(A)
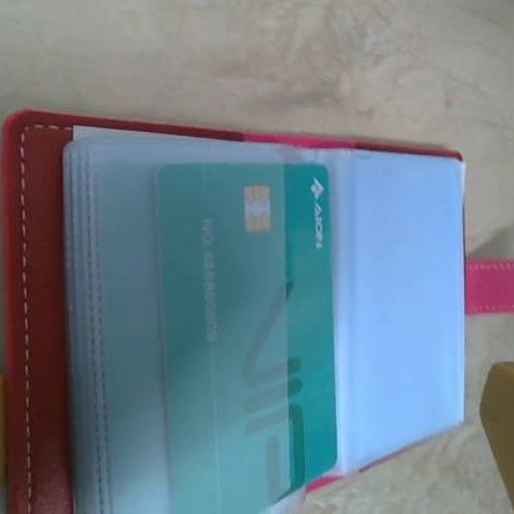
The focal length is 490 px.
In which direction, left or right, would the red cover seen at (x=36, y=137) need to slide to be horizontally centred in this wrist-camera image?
right
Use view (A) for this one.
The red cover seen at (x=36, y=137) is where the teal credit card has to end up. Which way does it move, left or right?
left
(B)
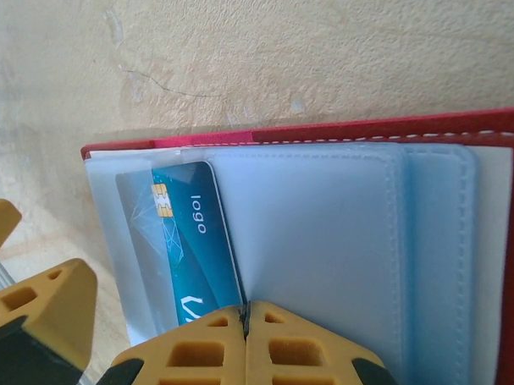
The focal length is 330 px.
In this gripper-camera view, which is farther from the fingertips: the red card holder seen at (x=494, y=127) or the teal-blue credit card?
red card holder
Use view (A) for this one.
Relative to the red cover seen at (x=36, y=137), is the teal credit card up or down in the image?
down
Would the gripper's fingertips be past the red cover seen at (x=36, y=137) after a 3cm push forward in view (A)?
Yes
